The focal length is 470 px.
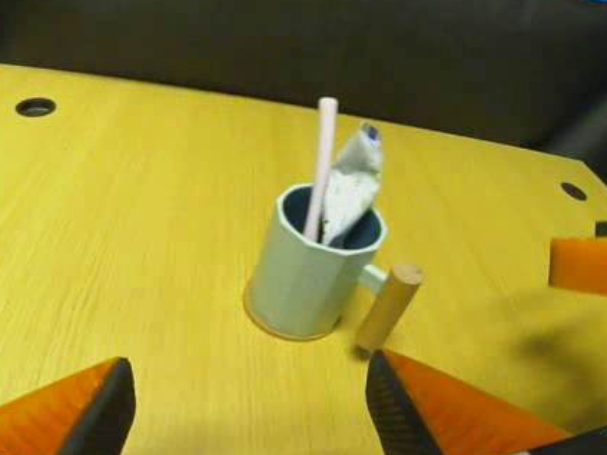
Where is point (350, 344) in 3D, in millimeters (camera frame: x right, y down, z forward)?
(38, 106, 353)

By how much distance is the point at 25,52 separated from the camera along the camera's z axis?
0.53 m

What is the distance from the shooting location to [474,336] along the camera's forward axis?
0.39 metres

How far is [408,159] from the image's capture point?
2.093 feet

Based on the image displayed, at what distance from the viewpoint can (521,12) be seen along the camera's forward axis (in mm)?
586

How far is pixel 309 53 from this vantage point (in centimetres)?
61.4

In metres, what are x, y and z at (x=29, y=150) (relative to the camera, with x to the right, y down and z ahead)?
(-0.292, -0.087, 0.420)

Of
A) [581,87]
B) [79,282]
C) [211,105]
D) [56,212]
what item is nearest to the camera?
[79,282]

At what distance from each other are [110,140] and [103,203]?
12.4 cm

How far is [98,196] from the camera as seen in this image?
40.0cm

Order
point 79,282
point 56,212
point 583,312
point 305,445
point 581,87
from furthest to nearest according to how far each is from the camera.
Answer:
1. point 581,87
2. point 583,312
3. point 56,212
4. point 79,282
5. point 305,445

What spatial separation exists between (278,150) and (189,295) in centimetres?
28.2

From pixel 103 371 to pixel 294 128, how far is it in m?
0.53

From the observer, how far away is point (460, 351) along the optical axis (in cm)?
37.4

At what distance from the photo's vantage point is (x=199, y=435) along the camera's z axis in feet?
0.84

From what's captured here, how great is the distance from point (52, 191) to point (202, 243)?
0.516ft

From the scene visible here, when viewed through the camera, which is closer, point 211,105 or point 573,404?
point 573,404

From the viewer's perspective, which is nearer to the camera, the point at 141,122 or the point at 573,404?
the point at 573,404

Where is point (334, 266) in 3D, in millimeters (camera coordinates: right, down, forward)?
(20, 29, 290)

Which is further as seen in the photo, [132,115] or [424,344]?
[132,115]

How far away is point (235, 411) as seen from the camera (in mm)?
279

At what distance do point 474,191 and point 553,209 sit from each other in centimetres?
15.7

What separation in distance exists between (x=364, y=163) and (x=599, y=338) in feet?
1.22
